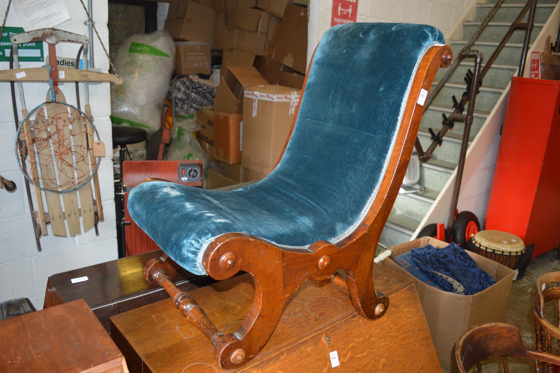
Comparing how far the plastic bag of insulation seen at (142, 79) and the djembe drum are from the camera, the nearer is the djembe drum.
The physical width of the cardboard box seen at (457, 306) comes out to 1.8 ft.
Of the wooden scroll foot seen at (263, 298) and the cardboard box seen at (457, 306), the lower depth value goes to the wooden scroll foot.
